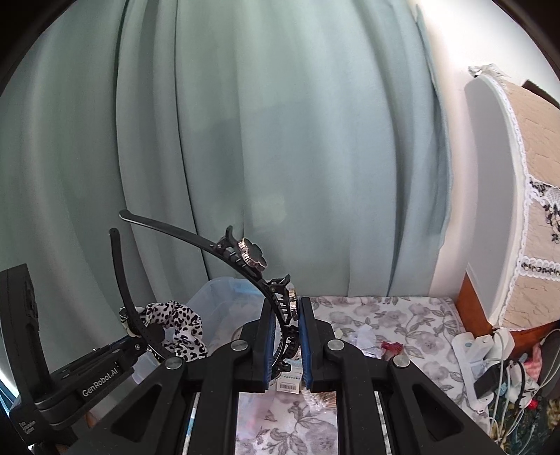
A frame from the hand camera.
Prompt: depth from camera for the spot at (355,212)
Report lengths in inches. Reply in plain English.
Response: The camera is 16.7 inches from the spot at (355,212).

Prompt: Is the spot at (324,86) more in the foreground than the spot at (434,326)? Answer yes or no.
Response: Yes.

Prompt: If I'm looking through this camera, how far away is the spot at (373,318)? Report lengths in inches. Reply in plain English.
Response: That's 19.0 inches.

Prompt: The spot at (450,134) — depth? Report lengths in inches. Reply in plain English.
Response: Maybe 12.5 inches.

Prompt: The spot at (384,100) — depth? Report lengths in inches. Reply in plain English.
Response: Around 11.6 inches.

